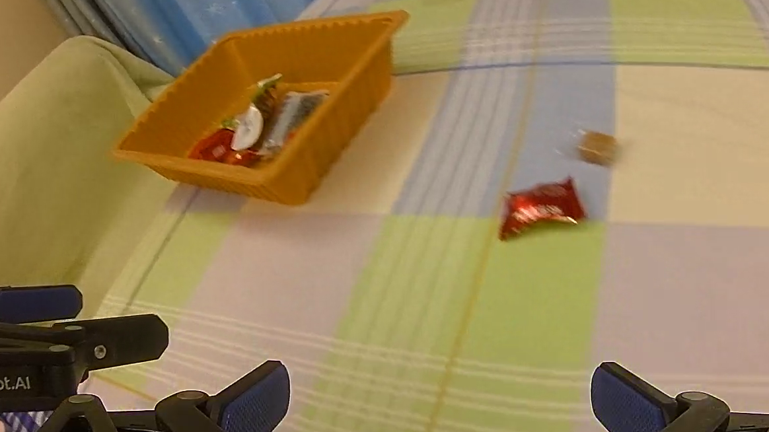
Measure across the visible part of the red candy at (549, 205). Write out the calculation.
Actual size ≈ 4.7 cm
Edge pixels: (504, 216), (578, 199)
Apparent size = √((578 − 504)² + (216 − 199)²) = 76 px
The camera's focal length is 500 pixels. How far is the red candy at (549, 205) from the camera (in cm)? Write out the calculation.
Distance = focal length × actual size / apparent size = 500 × 4.7 / 76 = 30.9 cm
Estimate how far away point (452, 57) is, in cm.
44.8
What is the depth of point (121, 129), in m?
1.091
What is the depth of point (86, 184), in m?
1.023
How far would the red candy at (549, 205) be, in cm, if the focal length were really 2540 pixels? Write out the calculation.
Distance = focal length × actual size / apparent size = 2540 × 4.7 / 76 = 157.1 cm
